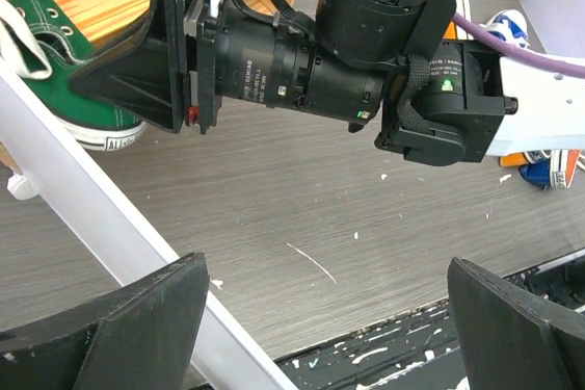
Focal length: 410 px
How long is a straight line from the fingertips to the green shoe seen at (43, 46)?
Looks like 0.283 meters.
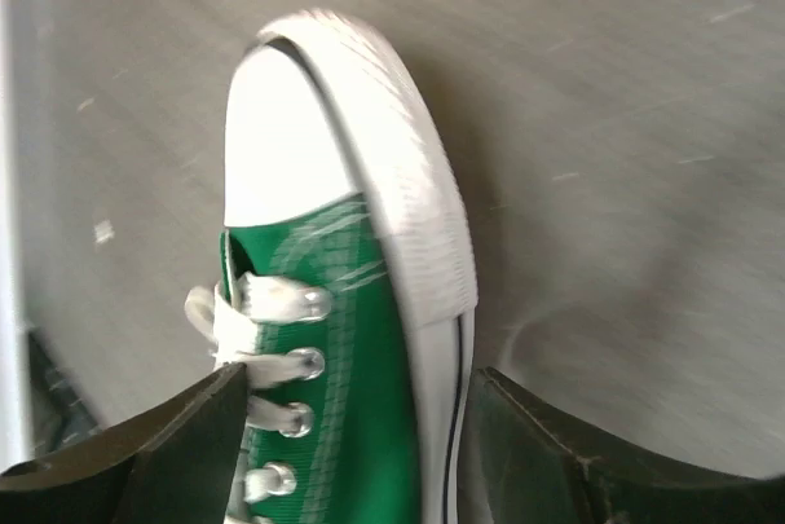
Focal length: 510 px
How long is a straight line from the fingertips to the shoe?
Looks like 0.029 meters.
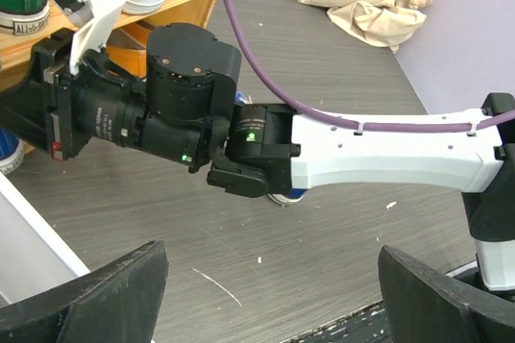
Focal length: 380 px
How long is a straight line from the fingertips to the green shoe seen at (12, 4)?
Looks like 0.358 meters.
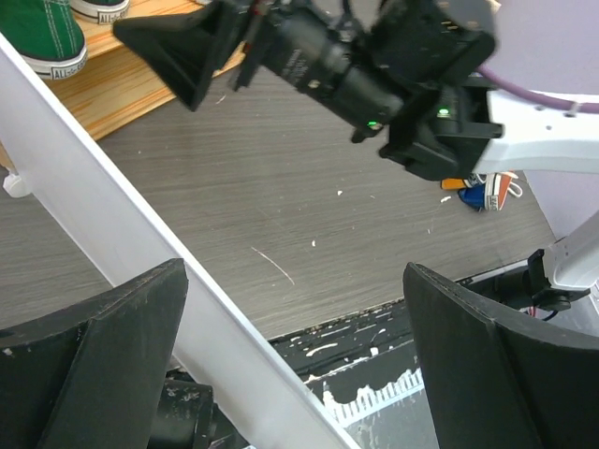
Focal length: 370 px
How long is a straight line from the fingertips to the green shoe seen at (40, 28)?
Looks like 0.310 meters.
